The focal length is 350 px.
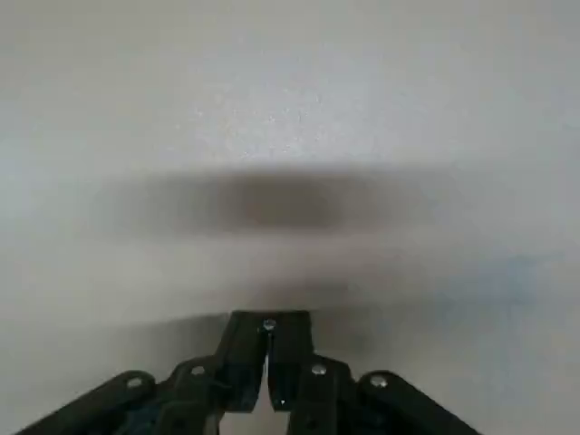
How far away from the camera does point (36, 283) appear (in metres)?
0.161

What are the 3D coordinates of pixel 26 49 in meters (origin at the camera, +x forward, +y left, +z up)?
(0.148, 0.113, 0.073)

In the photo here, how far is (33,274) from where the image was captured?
16.1 centimetres

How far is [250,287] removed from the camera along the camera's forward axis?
0.159 meters

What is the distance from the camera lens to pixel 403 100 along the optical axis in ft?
0.481

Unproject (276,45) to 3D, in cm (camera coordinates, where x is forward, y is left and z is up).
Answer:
(14.5, 0.7, 7.3)

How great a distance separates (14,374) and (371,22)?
0.750ft

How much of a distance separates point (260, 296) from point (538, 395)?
0.137 metres

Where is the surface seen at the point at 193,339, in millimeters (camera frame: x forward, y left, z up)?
(163, 46, -55)

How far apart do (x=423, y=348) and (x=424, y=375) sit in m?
0.013

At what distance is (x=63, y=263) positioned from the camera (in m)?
0.160

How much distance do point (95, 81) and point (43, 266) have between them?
0.087 m

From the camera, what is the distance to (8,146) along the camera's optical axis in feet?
0.503

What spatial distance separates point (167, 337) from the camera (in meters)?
0.163

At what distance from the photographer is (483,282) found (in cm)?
15.6

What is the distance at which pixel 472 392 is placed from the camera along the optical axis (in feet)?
0.533

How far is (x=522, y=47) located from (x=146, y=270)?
187 mm

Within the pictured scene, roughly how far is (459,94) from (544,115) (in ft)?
0.121
